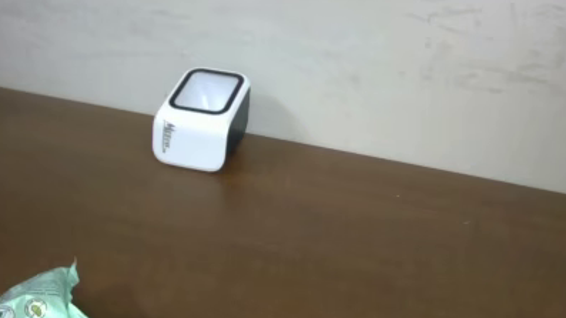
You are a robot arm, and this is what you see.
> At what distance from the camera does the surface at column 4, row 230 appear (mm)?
414 millimeters.
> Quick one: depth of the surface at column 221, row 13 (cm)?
61.7 centimeters.
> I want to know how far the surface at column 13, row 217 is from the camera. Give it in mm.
431 millimeters.
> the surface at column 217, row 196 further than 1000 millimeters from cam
Nope.
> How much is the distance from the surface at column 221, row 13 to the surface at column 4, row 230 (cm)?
36.6 centimeters.
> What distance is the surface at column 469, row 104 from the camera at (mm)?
576 millimeters.
